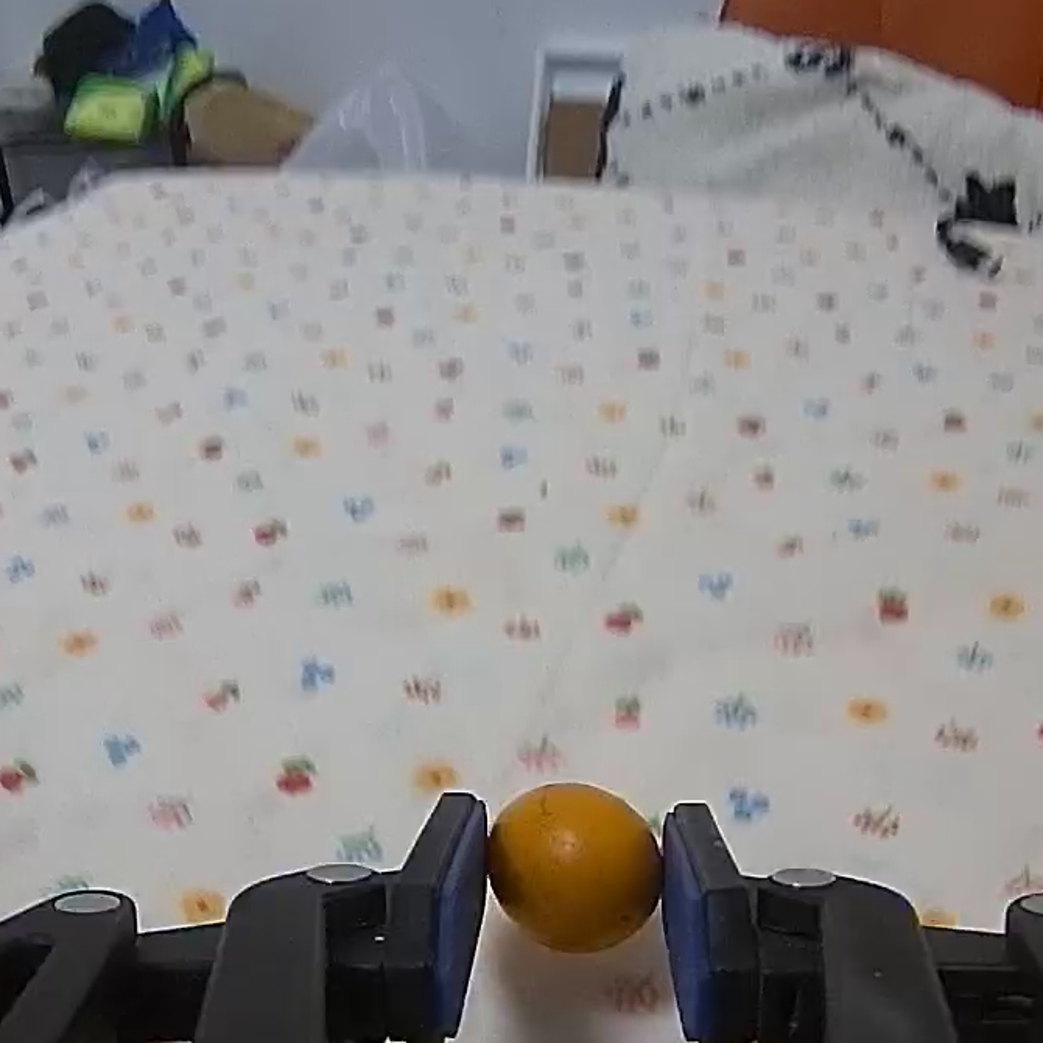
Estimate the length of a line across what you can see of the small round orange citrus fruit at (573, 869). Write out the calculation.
True size ≈ 2.1 cm
Edges: (573, 783), (573, 953)
Size in pixels = 953 − 783 = 170 px
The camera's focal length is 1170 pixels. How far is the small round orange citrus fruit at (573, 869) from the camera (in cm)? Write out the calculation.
Depth = focal length × true size ÷ size in pixels = 1170 × 2.1 ÷ 170 = 14.5 cm
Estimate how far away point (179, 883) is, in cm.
18.4
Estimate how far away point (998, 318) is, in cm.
35.8
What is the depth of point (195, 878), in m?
0.186
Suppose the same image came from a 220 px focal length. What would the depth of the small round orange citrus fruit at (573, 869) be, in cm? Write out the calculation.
Depth = focal length × true size ÷ size in pixels = 220 × 2.1 ÷ 170 = 2.7 cm
